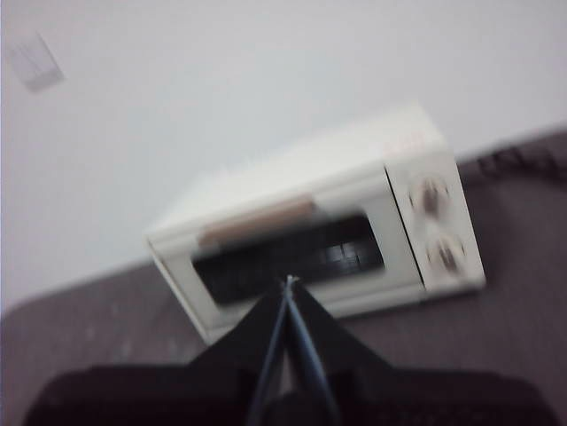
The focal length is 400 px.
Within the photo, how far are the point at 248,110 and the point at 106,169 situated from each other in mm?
344

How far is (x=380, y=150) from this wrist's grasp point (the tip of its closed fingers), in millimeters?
315

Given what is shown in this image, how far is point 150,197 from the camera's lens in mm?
894

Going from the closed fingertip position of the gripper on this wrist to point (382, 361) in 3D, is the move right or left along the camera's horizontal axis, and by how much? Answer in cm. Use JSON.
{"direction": "right", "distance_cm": 2.0}

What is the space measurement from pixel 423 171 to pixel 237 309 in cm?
28.2

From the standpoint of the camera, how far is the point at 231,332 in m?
0.09

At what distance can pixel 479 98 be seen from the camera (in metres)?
0.76

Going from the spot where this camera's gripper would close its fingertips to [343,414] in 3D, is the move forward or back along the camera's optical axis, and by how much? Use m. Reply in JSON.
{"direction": "back", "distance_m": 0.069}

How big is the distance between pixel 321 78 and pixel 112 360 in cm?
61.1

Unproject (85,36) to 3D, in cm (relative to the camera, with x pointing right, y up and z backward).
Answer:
(-39.2, 33.4, -76.6)

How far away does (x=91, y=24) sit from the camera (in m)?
0.76

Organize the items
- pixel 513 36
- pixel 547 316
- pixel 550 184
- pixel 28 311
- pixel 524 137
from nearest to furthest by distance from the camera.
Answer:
pixel 547 316 → pixel 550 184 → pixel 513 36 → pixel 524 137 → pixel 28 311

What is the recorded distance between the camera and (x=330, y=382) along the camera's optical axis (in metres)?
0.07

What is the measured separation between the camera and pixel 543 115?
0.77m

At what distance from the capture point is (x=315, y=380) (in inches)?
3.28

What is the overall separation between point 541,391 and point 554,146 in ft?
1.71

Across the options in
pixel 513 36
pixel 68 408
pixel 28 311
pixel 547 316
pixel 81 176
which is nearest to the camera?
pixel 68 408

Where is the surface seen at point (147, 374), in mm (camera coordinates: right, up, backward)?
(-20, -23, -56)

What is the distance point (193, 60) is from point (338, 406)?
794 mm

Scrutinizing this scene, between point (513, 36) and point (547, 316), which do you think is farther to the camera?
point (513, 36)

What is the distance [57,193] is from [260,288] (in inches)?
25.82

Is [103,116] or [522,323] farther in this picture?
[103,116]

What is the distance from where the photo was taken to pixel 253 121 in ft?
2.65

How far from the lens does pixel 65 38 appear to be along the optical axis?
77.0cm

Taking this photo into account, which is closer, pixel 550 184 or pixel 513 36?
pixel 550 184

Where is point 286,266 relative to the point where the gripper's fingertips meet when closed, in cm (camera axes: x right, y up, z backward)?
(-0.5, -4.0, -34.1)

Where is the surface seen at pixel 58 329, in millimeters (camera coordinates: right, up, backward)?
(-471, -240, -815)
